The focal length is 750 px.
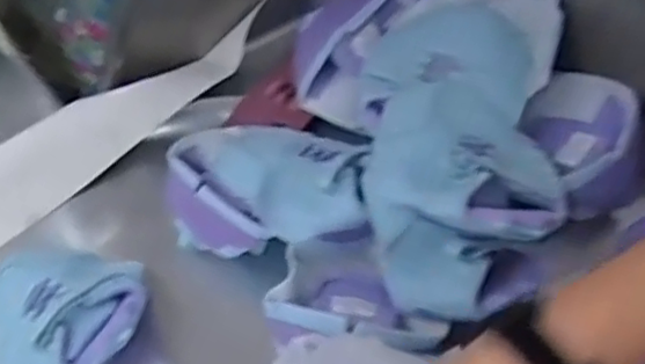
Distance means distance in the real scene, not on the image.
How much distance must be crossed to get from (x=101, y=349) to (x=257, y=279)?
16.4 centimetres

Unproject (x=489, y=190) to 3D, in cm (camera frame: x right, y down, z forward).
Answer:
(12.7, 0.7, 60.9)

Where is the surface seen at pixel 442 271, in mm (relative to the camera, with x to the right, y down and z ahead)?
(93, 72, 614)

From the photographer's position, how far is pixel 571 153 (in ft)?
2.44

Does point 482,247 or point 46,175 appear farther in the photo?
point 46,175

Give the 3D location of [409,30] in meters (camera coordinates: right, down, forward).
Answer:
(0.080, -0.146, 0.743)

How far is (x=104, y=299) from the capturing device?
1.982 ft

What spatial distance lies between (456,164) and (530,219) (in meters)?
0.07

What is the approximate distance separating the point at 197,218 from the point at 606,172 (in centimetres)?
35.0

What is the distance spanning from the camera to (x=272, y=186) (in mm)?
642

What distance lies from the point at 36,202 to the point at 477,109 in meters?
0.43

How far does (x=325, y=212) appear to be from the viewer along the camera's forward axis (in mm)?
626

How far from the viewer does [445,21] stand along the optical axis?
749 mm

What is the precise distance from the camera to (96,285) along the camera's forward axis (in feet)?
2.00

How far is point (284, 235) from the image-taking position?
632mm

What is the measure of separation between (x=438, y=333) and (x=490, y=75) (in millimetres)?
247

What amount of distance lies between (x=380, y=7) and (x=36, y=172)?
1.277 ft

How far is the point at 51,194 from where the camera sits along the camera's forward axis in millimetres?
721

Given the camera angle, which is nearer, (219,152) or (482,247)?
(482,247)

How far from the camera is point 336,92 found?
77.6cm
